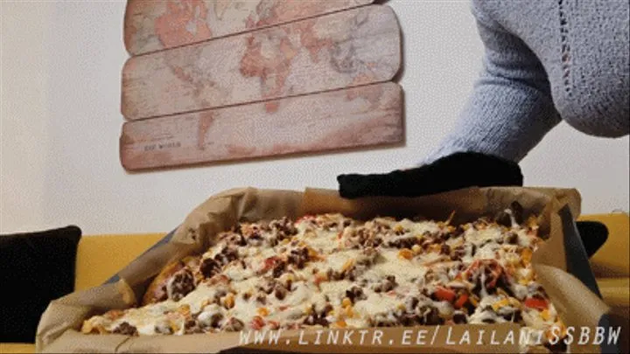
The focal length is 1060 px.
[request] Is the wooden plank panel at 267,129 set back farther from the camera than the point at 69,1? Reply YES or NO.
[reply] NO
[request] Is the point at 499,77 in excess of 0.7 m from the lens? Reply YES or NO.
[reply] YES
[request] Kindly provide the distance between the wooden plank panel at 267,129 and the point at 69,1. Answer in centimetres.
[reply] 70.6
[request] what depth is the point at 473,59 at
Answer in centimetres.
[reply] 198.1
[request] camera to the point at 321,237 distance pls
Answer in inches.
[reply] 53.4
